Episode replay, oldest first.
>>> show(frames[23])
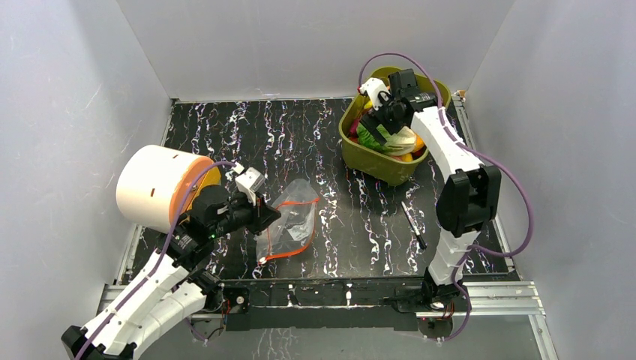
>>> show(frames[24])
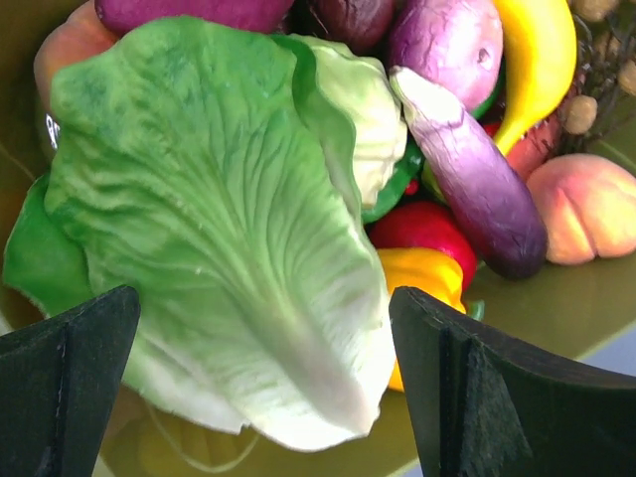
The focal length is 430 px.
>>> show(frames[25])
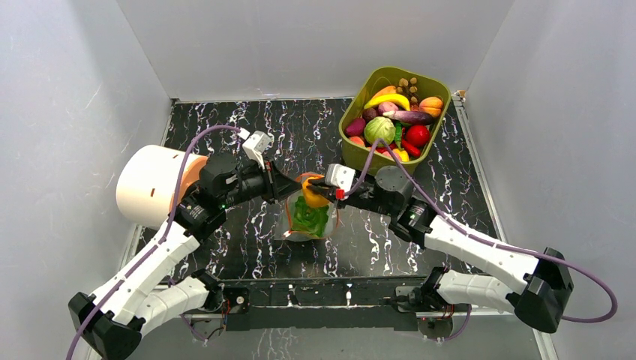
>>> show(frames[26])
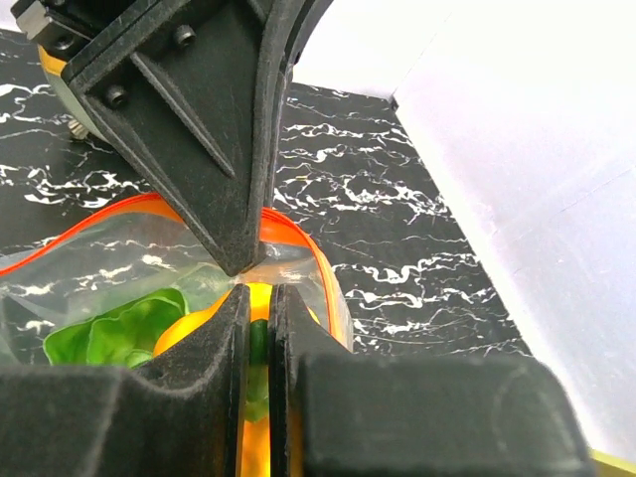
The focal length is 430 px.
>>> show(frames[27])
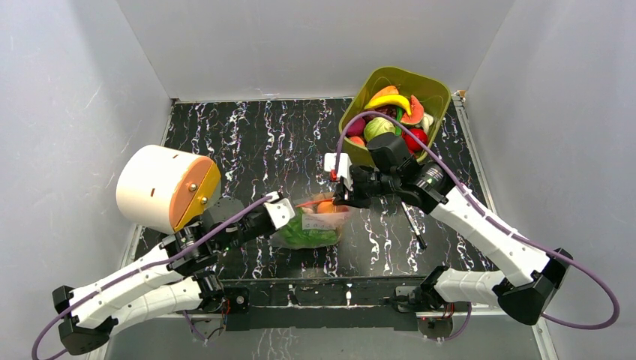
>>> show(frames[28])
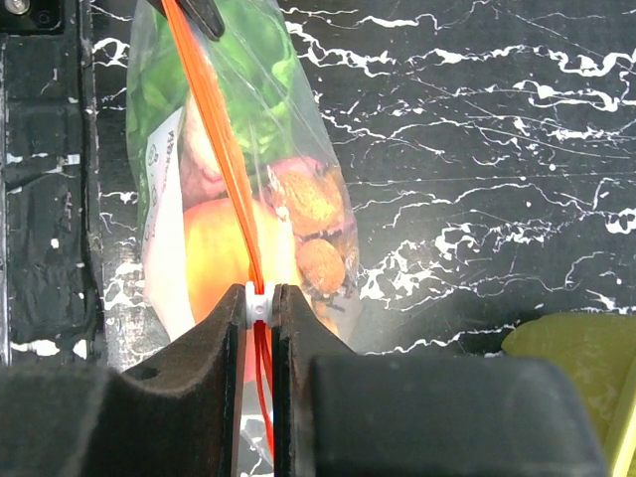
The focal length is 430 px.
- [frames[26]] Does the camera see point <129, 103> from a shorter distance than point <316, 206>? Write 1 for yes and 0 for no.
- 1
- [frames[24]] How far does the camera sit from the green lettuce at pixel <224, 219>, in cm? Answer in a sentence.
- The camera is 13.7 cm from the green lettuce at pixel <224, 219>.
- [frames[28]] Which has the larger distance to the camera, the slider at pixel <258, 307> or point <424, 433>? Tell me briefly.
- the slider at pixel <258, 307>
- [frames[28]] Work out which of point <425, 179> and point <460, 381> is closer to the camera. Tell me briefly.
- point <460, 381>
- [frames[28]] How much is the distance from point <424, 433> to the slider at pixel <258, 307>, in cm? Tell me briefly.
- It's about 10.6 cm.
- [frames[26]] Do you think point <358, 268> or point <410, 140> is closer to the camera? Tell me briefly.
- The closer one is point <358, 268>.
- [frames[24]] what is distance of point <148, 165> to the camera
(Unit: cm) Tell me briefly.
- Depth: 12.9 cm.
